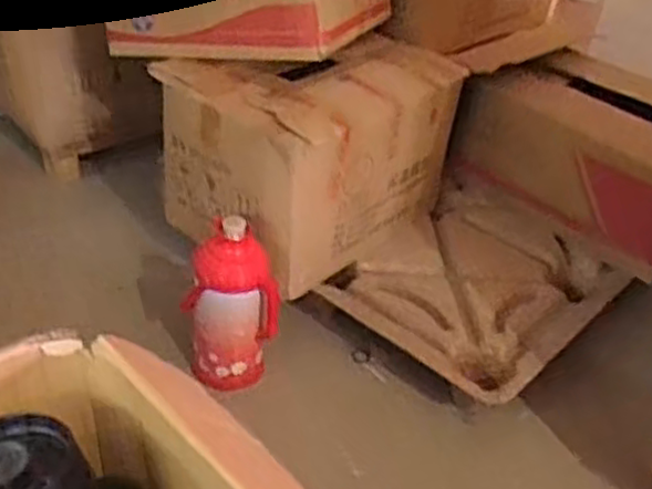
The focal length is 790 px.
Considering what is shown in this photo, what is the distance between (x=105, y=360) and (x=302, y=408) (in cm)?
90.0

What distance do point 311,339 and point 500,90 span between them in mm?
812

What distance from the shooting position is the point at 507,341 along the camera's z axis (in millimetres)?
1746

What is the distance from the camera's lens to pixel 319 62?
5.592ft

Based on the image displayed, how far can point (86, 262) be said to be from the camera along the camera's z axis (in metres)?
1.82

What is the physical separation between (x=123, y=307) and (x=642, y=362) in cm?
126.7

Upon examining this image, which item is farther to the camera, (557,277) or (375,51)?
(557,277)

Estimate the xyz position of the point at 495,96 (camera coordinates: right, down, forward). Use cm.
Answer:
(43.1, -37.6, 203.3)

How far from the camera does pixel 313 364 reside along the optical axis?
173.6 cm

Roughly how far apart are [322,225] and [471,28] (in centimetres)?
73.3

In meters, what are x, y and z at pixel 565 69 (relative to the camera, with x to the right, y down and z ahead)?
(0.632, -0.464, 2.116)

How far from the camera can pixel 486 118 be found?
2054mm

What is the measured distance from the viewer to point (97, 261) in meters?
1.82

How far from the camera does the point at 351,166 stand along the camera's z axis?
5.366ft

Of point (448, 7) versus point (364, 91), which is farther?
point (448, 7)

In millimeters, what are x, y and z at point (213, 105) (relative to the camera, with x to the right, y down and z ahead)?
(-230, -282, 1607)

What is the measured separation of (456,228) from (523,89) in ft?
1.28

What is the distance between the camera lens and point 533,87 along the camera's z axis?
80.51 inches

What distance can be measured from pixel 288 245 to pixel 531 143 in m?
0.77

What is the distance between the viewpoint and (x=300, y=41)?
165.4cm

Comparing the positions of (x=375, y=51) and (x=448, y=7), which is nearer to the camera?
(x=375, y=51)
